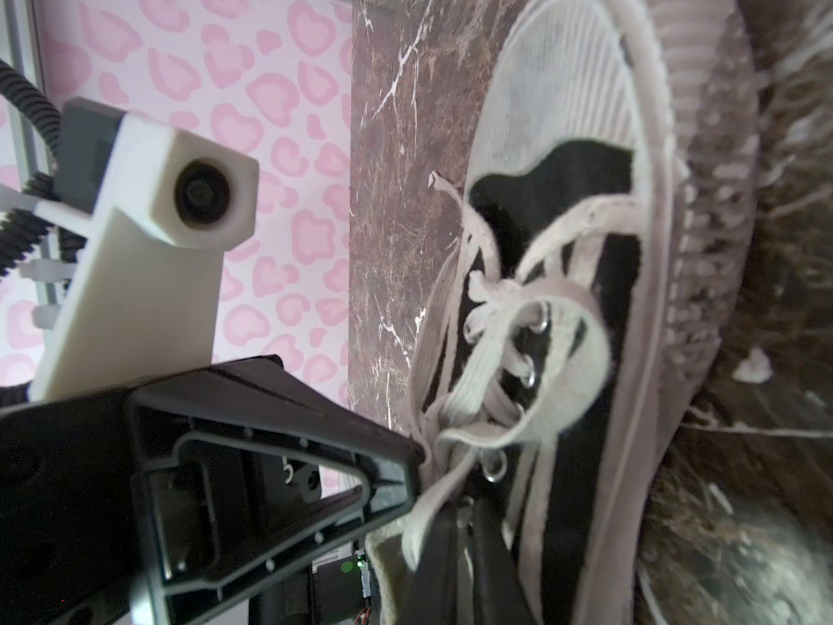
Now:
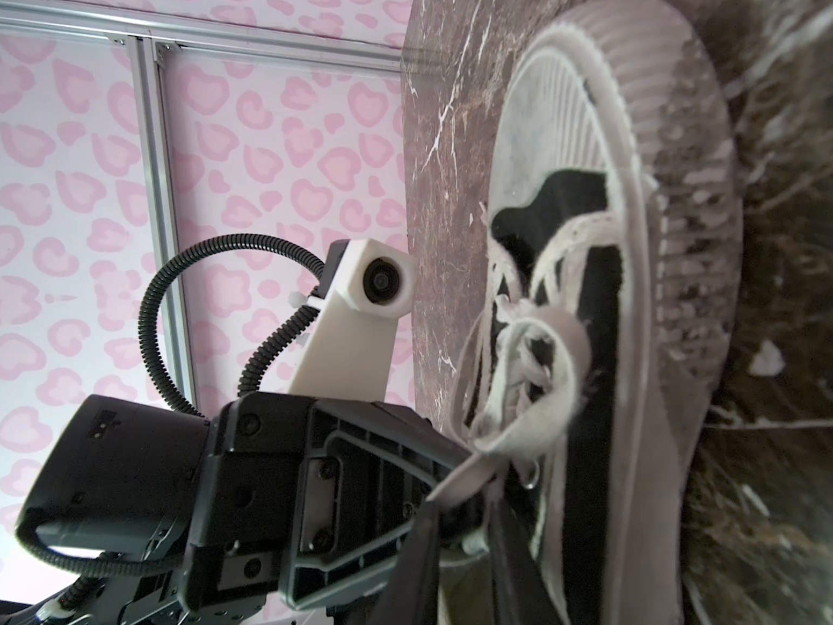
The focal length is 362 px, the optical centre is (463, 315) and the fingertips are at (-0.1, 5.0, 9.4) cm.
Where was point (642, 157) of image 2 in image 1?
[677, 139]
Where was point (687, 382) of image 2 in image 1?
[679, 385]
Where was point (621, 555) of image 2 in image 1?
[596, 555]
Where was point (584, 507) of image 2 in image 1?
[568, 509]
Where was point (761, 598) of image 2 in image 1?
[713, 587]
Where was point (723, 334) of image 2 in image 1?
[717, 338]
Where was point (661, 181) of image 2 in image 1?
[693, 169]
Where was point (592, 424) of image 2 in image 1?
[587, 425]
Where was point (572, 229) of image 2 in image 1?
[589, 210]
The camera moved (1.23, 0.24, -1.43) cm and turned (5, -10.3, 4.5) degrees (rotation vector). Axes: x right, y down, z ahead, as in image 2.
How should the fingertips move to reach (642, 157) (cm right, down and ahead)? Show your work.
Match in image 1: (677, 139)
Lens distortion: small
Without the rotation = (677, 139) rotated by (-5, 10.3, -4.5) degrees = (749, 137)
Disparity in x = 749 - 642 = 107 px
Pixels from centre = 749 - 463 = 286 px
Depth = (focal length × move right - pixels from centre × move ahead) / disparity = (362 × 1.23 - 286 × (-1.43)) / 107 = (445.26 - (-408.98)) / 107 = 854.24 / 107 = 8.0 cm
Right of the camera ≈ 4.0 cm
Down from the camera ≈ -3.3 cm
From the fingertips = (right, down, depth) - fingertips = (4.0, -3.3, 8.0) - (-0.1, 5.0, 9.4) = (4.1, -8.3, -1.4) cm
If I closed now, would that point be between the fingertips? no
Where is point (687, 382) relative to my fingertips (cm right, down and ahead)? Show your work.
Match in image 1: (679, 385)
Lens distortion: small
Without the rotation = (679, 385) rotated by (-5, 10.3, -4.5) degrees = (793, 408)
Disparity in x = 793 - 687 = 106 px
Pixels from centre = 793 - 463 = 330 px
Depth = (focal length × move right - pixels from centre × move ahead) / disparity = (362 × 1.23 - 330 × (-1.43)) / 106 = (445.26 - (-471.9)) / 106 = 917.16 / 106 = 8.7 cm
Right of the camera = (x - centre x) × depth / focal length = (687 - 463) × 8.7 / 362 = 5.4 cm
Down from the camera = (y - centre y) × depth / focal length = (382 - 315) × 8.7 / 362 = 1.6 cm
From the fingertips = (right, down, depth) - fingertips = (5.4, 1.6, 8.7) - (-0.1, 5.0, 9.4) = (5.5, -3.4, -0.7) cm
If I closed now, would that point be between the fingertips? no
